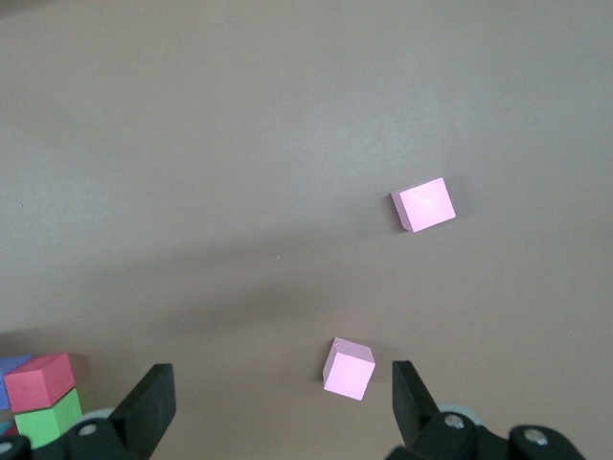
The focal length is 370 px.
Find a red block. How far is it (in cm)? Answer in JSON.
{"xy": [36, 383], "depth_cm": 55.5}
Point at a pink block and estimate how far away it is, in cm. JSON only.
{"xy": [350, 364], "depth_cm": 53.9}
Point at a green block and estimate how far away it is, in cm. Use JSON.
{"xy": [43, 425], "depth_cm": 56.8}
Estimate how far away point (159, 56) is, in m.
0.555
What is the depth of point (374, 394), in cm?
60.7
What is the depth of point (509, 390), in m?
0.601
